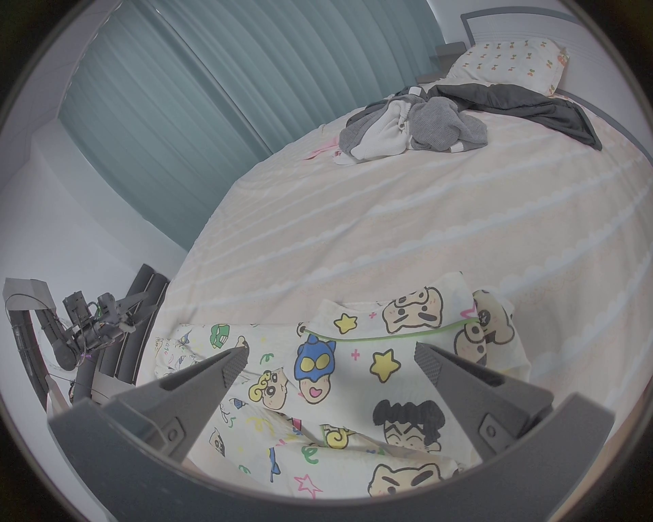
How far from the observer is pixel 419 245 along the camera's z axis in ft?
0.60

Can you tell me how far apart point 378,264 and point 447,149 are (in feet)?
0.89

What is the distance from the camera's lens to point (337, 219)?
0.927 ft

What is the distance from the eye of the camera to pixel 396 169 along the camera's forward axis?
0.29 meters

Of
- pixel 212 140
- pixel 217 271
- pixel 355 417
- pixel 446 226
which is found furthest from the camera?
pixel 212 140

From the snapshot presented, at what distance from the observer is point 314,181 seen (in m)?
0.41

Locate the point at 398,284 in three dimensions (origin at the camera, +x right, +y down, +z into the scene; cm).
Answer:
(7.4, 2.3, 17.1)

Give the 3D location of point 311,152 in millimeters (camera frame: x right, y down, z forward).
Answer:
(-55, -420, 609)

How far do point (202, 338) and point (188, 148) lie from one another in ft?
5.54

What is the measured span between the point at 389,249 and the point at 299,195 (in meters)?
0.29

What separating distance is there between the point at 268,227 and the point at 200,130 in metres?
1.46

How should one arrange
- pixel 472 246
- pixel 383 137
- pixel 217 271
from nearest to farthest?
pixel 472 246
pixel 383 137
pixel 217 271

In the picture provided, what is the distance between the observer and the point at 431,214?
19.5cm

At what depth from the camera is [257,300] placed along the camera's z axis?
0.877 ft

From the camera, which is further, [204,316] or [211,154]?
[211,154]

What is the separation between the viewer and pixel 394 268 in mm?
184

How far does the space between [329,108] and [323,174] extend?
110.9 centimetres

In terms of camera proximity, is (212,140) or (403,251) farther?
(212,140)

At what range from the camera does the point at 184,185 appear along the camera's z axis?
133.6cm

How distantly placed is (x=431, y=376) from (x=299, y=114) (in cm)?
153.3

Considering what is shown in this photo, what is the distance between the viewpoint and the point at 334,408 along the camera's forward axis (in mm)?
105

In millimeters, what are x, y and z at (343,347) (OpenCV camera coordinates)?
(15, 72, 138)

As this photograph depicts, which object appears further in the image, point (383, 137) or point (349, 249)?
point (383, 137)
